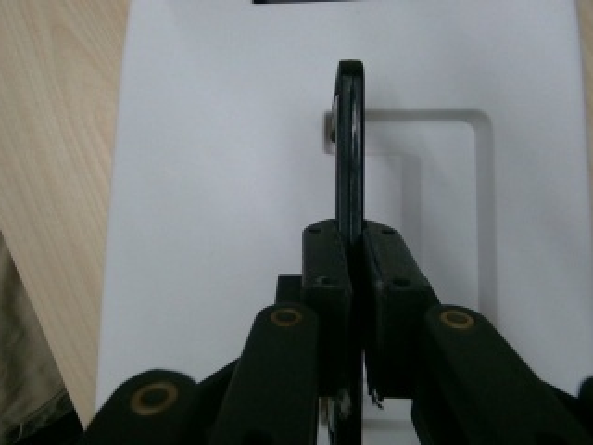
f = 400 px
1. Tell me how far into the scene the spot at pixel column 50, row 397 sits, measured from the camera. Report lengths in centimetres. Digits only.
31.2
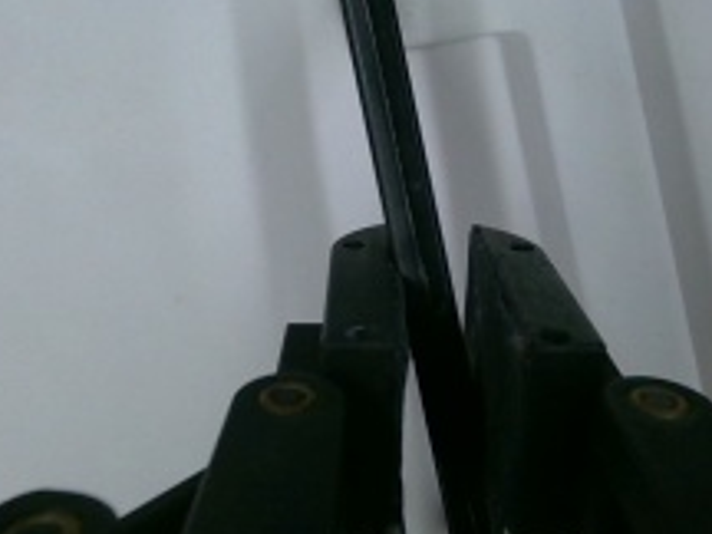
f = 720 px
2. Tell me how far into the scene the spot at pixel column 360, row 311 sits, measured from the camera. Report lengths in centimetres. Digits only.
7.8
